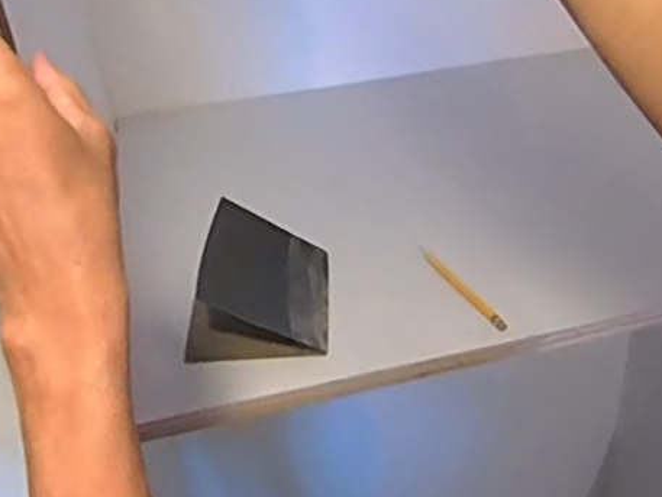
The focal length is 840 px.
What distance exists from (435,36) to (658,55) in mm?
814

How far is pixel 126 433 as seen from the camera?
0.344 metres

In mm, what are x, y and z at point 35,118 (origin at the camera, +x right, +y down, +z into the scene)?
(-121, -53, 353)

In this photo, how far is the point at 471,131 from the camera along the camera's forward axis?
112.8cm

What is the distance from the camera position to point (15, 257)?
351mm

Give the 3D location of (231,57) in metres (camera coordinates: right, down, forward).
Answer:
(-0.125, -0.241, 1.075)

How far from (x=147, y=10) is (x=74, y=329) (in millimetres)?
763

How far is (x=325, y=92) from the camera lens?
3.629 ft

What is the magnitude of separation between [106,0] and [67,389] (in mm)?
777

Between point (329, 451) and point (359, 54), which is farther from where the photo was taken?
point (329, 451)

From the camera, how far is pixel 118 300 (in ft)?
1.170

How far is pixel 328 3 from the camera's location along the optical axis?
3.441 ft

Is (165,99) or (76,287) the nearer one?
(76,287)

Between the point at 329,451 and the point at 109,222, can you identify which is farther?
the point at 329,451

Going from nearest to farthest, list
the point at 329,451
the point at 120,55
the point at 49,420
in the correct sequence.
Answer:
the point at 49,420 < the point at 120,55 < the point at 329,451

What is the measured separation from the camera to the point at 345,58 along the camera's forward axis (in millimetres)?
1083

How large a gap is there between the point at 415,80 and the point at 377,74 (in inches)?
1.96

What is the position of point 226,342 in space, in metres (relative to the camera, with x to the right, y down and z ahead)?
(-0.084, 0.077, 0.684)

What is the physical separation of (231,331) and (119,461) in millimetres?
353

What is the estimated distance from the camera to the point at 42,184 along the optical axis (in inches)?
13.80

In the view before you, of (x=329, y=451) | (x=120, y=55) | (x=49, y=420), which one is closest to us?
(x=49, y=420)

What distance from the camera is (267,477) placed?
161.6 centimetres
